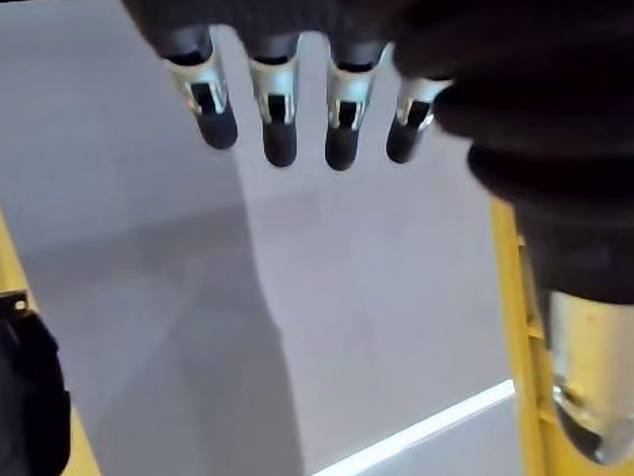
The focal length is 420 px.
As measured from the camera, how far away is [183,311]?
665 mm

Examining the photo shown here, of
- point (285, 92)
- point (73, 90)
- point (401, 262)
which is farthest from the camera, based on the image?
point (401, 262)

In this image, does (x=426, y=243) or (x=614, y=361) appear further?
(x=426, y=243)

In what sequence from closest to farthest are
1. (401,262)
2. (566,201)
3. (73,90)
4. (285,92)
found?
(566,201)
(285,92)
(73,90)
(401,262)

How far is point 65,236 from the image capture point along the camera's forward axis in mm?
606

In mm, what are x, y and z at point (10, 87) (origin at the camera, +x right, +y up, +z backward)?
(-404, 196, -576)

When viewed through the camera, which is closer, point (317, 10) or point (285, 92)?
point (317, 10)

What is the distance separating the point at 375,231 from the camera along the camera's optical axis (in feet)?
2.513

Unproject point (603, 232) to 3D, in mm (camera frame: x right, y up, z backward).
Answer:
(42, 1, -64)

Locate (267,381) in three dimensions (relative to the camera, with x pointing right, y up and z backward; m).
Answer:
(-0.086, -0.249, -0.712)

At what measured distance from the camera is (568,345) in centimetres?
8.1

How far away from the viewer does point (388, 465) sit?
2.612ft

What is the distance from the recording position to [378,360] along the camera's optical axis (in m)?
0.778

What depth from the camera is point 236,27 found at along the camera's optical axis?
8.0 cm

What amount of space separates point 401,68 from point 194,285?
0.640 metres

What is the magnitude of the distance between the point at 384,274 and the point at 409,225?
0.333 ft

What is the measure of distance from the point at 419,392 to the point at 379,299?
210 millimetres

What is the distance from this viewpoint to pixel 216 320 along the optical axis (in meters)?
0.683

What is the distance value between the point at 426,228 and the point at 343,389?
33.6 cm

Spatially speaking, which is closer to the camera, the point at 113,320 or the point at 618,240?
the point at 618,240

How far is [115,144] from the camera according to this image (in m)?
0.626

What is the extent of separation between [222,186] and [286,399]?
14.96 inches

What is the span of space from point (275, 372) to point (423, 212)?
395 mm
